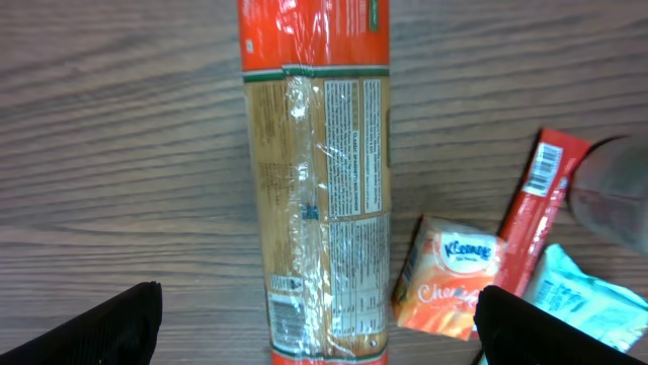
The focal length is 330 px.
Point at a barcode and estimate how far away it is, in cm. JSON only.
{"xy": [545, 165], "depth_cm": 20.7}
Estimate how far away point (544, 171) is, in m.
0.208
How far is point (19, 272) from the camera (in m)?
0.236
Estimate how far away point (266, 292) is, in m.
0.220
